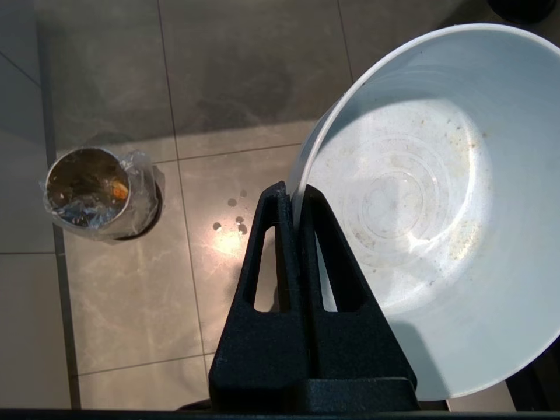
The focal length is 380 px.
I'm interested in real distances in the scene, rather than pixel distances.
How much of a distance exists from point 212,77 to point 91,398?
1.035 metres

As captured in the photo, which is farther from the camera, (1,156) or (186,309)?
(186,309)

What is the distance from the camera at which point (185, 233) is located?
114.0 cm

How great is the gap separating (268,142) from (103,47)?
23.47 inches

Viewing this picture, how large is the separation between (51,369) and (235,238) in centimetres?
59.2

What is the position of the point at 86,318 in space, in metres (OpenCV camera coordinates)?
(-0.573, 0.320, 1.080)

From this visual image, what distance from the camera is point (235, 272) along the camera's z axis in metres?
1.140

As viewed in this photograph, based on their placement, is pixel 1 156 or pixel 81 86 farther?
pixel 81 86

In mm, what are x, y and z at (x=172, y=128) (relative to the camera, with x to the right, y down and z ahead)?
(-336, -253, 1164)

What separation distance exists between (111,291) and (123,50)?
0.748 metres

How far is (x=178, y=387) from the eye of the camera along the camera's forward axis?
109.3cm

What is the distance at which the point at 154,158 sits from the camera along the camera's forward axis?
1145mm

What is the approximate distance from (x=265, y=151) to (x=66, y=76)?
66.1cm

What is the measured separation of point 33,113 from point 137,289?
56.5cm

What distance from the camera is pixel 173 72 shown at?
1179 mm

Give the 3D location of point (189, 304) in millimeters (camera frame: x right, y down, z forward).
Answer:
(-273, 284, 1121)

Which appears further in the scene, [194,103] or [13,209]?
[194,103]

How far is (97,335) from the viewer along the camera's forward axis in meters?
1.079

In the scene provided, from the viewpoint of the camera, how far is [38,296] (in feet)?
2.883

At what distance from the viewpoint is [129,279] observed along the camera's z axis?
110.5 cm

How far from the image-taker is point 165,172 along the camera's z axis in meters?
1.149
